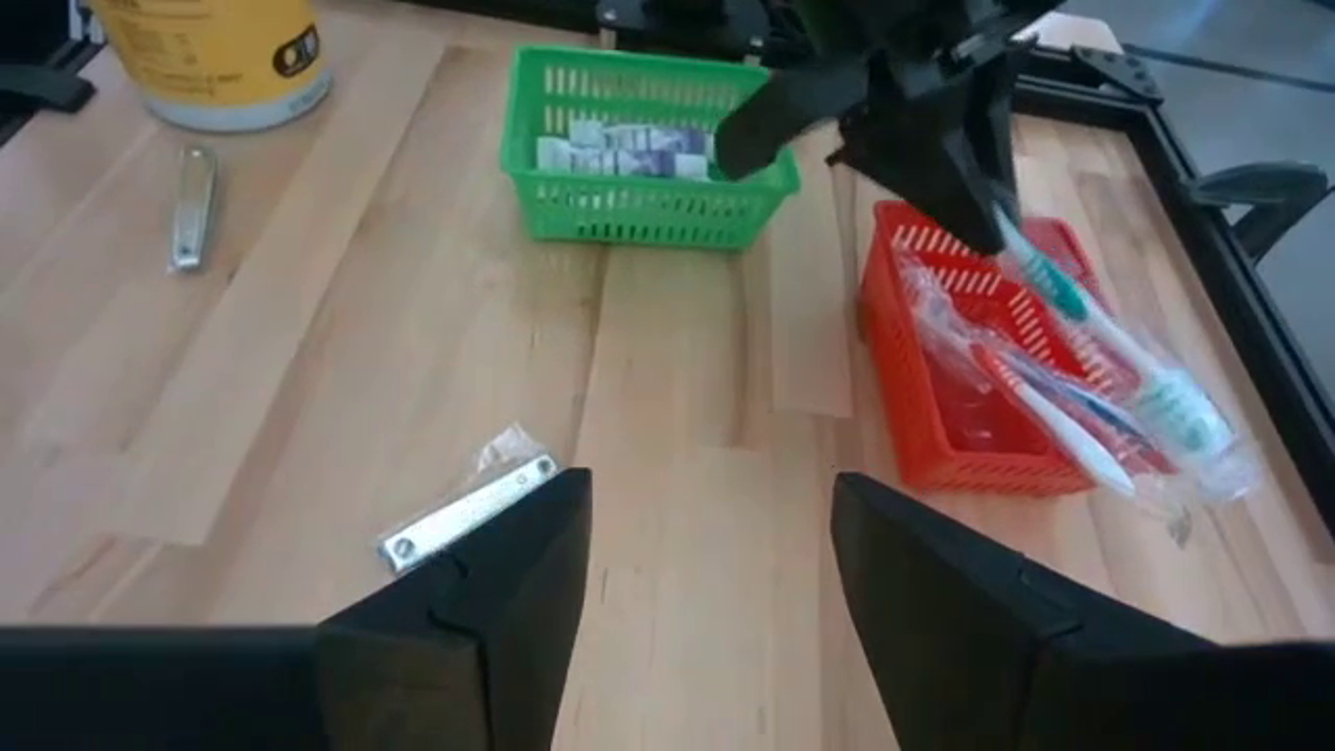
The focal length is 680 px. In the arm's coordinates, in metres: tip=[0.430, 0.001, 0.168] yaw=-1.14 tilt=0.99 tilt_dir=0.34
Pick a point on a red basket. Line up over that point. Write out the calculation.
Red basket: pixel (985, 459)
Going straight down, the gripper lands at: (627, 705)
Offset right in the picture ≈ 0.140 m
Offset up in the picture ≈ 0.087 m
Picture right, in the arm's axes = (cos(yaw), sin(yaw)) = (cos(-1.14), sin(-1.14)) = (0.418, -0.909)
Picture up, in the arm's axes = (-sin(yaw), cos(yaw)) = (0.909, 0.418)
Move = offset right × picture right + offset up × picture up = 0.140 × (0.418, -0.909) + 0.087 × (0.909, 0.418) = (0.138, -0.091) m
Target = tip + move = (0.430, 0.001) + (0.138, -0.091) = (0.568, -0.090) m
Distance to move = √(0.138² + (-0.091)²) = 0.165 m
Lined up before moving (within 0.02 m)? 0.165 ≥ 0.02, so no
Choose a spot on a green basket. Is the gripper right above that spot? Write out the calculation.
Green basket: pixel (618, 86)
Going straight down, the gripper lands at: (627, 705)
Offset right in the picture ≈ -0.021 m
Offset up in the picture ≈ 0.330 m
Picture right, in the arm's axes = (cos(yaw), sin(yaw)) = (cos(-1.14), sin(-1.14)) = (0.418, -0.909)
Picture up, in the arm's axes = (-sin(yaw), cos(yaw)) = (0.909, 0.418)
Move = offset right × picture right + offset up × picture up = -0.021 × (0.418, -0.909) + 0.330 × (0.909, 0.418) = (0.291, 0.157) m
Target = tip + move = (0.430, 0.001) + (0.291, 0.157) = (0.721, 0.158) m
Distance to move = √(0.291² + 0.157²) = 0.331 m
Lined up (within 0.02 m)? 0.331 ≥ 0.02, so no
